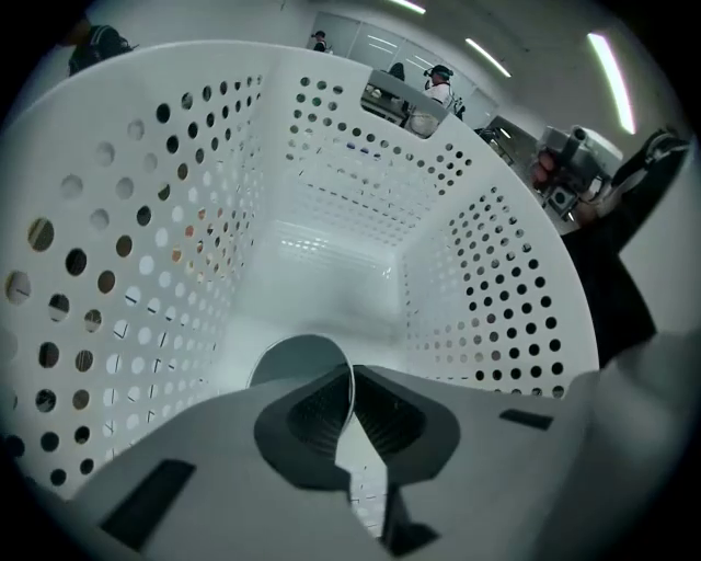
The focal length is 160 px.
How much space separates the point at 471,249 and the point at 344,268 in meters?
0.173

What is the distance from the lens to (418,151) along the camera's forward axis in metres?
0.140

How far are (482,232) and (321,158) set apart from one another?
0.195m

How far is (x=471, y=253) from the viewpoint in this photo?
0.159 m

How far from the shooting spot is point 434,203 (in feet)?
0.634

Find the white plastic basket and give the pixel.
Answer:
(165,219)

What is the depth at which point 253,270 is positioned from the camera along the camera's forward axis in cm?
20.8

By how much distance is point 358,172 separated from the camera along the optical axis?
0.555 ft

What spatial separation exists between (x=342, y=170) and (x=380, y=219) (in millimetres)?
89

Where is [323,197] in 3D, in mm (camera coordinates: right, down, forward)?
(-32, -113, 201)

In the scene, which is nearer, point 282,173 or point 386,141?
point 386,141

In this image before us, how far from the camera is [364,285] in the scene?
253 mm

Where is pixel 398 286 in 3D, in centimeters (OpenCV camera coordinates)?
(8.2, 0.5, 26.5)

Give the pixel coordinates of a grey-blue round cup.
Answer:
[299, 367]

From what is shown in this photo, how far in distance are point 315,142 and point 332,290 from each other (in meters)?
0.184

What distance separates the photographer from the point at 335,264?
249 mm

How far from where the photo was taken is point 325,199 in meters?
0.204

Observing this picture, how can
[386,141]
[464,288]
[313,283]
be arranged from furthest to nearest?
1. [313,283]
2. [464,288]
3. [386,141]

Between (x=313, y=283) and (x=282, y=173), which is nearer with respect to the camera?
(x=282, y=173)
